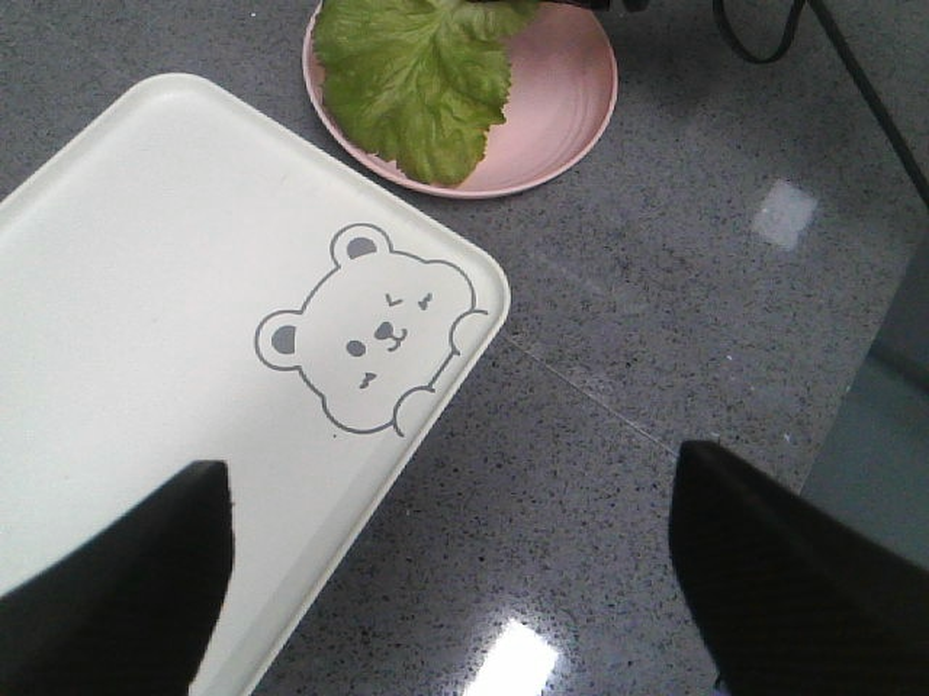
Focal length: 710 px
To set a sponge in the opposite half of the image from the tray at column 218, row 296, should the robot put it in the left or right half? Right.
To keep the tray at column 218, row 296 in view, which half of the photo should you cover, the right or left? Right.
